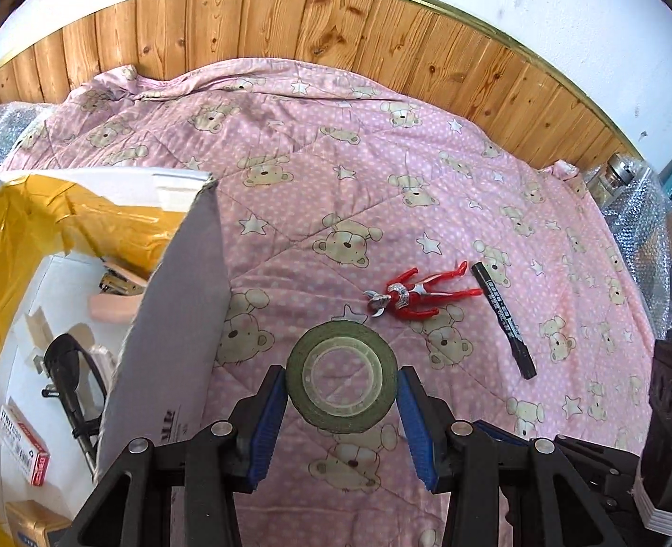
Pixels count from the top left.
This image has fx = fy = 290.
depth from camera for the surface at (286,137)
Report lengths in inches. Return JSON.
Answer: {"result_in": 13.3}
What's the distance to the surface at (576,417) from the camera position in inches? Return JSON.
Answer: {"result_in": 8.4}
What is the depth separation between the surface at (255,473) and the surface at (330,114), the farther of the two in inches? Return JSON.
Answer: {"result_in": 12.2}
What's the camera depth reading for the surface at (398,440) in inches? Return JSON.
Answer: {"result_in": 7.4}
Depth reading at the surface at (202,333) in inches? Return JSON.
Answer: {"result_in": 6.0}
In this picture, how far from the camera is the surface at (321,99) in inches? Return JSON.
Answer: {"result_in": 15.6}
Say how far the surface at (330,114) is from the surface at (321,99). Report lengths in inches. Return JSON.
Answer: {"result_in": 2.0}
